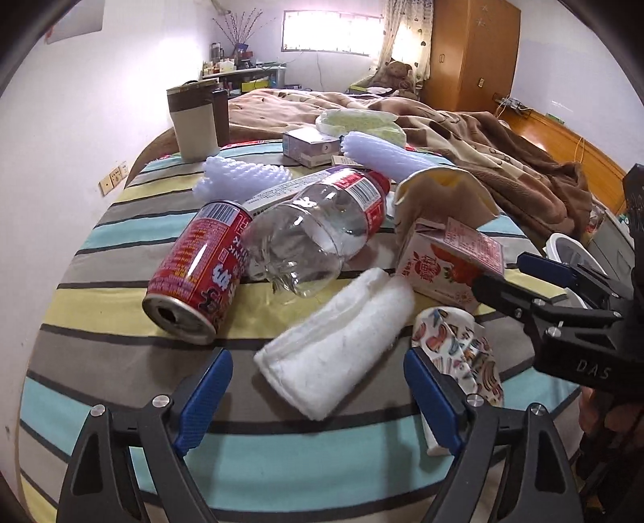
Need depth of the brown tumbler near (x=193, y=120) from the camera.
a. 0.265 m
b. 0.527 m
a. 0.265 m
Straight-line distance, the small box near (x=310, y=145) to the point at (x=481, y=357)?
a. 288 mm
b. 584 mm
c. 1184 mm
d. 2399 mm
a. 288 mm
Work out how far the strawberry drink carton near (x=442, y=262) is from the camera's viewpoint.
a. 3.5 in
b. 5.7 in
b. 5.7 in
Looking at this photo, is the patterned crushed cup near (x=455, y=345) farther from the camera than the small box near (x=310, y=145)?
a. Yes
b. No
b. No
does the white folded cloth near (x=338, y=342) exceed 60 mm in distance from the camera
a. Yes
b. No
a. Yes
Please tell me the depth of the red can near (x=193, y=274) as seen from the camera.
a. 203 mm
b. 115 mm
b. 115 mm
